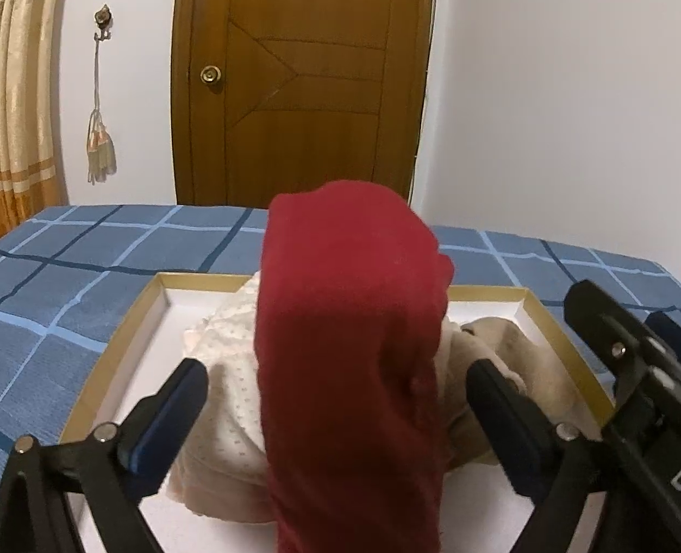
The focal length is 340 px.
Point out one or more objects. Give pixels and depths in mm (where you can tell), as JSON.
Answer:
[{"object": "wall hook", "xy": [102, 17]}, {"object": "wooden door", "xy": [302, 51], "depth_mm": 912}, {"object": "blue plaid bed cover", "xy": [19, 312]}]

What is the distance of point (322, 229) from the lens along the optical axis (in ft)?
0.356

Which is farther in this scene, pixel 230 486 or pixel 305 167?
pixel 305 167

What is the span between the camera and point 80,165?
33.16 inches

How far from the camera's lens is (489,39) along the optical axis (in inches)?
31.15

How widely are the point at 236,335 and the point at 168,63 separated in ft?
3.532

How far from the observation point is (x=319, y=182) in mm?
1187

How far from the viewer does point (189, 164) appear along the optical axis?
1000mm

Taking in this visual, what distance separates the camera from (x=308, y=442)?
90 mm

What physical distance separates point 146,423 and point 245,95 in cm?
110.7

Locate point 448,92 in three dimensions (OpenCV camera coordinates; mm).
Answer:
(407, -689, 1066)

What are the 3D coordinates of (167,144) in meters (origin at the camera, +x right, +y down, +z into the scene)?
(-0.575, -0.438, 0.937)

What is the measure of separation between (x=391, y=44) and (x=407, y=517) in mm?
1284

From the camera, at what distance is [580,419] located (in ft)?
0.554

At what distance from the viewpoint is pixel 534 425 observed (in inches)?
2.71

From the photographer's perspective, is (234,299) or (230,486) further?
(234,299)

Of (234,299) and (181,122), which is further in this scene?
(181,122)

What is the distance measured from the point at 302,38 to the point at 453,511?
1191 millimetres
